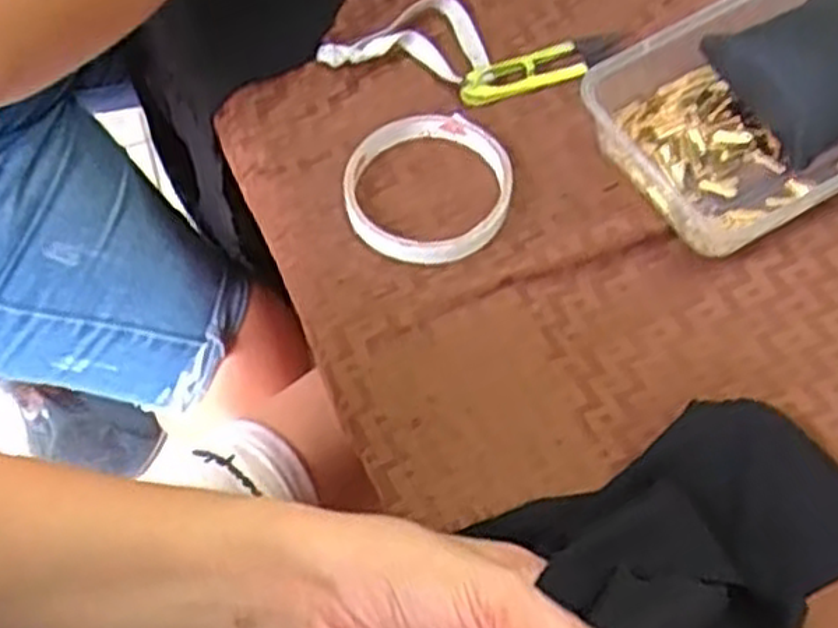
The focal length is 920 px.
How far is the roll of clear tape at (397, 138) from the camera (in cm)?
46.7
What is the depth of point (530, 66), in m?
0.499
